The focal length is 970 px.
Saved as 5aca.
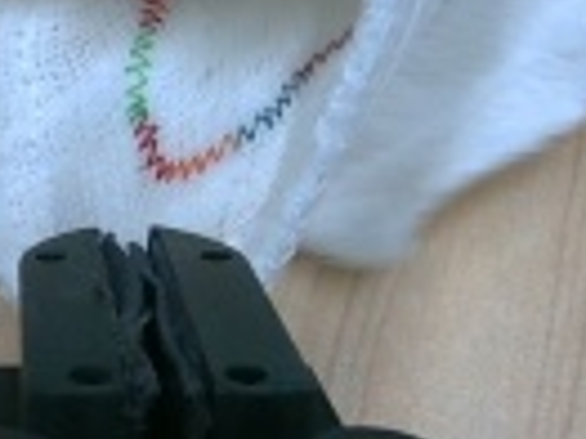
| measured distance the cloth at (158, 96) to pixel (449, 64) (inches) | 1.6 |
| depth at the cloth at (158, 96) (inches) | 5.3 |
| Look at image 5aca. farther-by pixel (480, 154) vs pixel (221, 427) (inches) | 2.5 |
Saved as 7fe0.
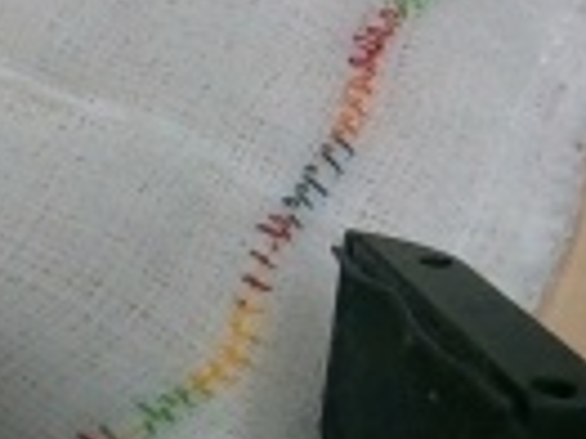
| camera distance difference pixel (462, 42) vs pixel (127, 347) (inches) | 1.1 |
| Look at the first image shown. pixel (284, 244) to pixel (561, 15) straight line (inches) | 2.1 |
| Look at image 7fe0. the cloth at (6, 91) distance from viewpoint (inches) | 4.9 |
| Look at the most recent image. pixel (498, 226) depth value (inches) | 4.9 |
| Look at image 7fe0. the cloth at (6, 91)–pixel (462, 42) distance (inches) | 2.3 |
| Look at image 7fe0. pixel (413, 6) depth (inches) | 5.5 |
